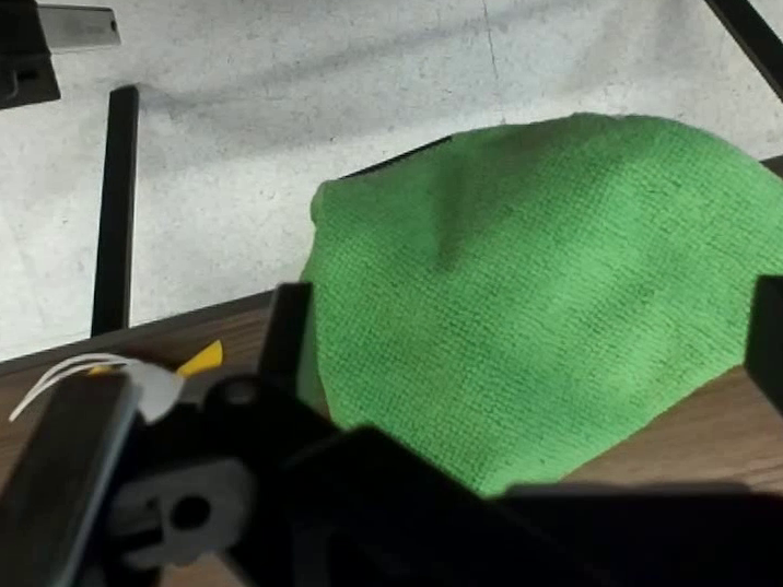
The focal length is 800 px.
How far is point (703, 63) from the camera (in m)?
0.957
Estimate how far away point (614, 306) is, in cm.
23.7
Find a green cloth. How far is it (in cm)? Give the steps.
Location: (538, 260)
Opposite edges: (535, 125), (645, 423)
Apparent size = √((645 − 535)² + (423 − 125)²) = 318 px
Actual size ≈ 10.2 cm
Depth = focal length × actual size / apparent size = 800 × 10.2 / 318 = 25.7 cm
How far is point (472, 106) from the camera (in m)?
1.005
